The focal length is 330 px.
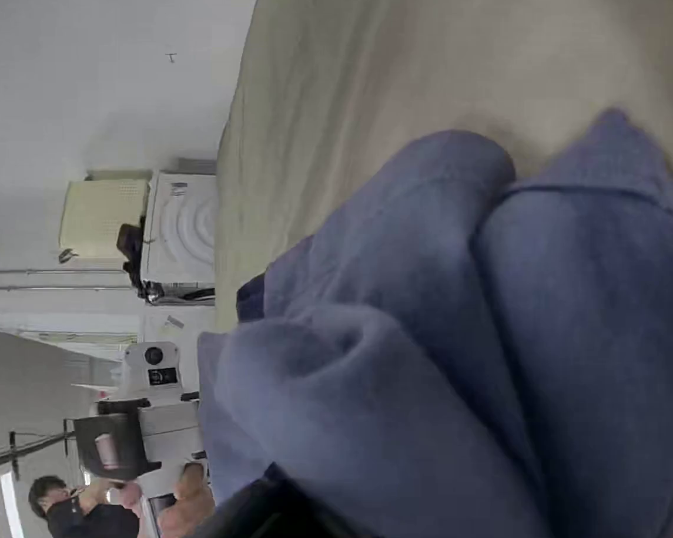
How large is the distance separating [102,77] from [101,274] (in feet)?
4.80

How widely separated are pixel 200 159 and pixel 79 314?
1.38 m

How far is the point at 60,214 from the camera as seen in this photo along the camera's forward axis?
170.4cm

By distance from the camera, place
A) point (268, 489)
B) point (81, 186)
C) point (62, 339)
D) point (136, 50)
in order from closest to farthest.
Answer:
1. point (268, 489)
2. point (136, 50)
3. point (81, 186)
4. point (62, 339)

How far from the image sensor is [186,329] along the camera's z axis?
121.7 centimetres

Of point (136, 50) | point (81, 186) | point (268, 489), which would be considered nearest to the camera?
point (268, 489)

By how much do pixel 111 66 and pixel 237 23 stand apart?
1.620ft

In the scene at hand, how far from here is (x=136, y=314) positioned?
1948 mm

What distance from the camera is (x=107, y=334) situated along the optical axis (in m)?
2.56

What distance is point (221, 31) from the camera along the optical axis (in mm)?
906

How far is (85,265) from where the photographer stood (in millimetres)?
1884

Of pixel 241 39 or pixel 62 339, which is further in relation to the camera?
pixel 62 339

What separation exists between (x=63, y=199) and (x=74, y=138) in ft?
2.08

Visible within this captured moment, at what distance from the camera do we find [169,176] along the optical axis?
142.7 centimetres

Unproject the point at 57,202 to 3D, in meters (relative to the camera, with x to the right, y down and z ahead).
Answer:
(-1.717, -0.478, 1.588)

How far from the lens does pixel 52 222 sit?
1.76 m

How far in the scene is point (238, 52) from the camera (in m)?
1.01

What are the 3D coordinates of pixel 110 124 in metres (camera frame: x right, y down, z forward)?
(-0.975, -0.680, 1.177)

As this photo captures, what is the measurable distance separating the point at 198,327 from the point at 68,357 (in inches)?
196.87

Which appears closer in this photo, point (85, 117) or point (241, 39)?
point (241, 39)

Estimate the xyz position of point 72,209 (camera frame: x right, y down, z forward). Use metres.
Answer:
(-1.297, -0.342, 1.305)

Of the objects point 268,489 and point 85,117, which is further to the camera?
point 85,117

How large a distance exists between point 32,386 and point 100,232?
4759 mm
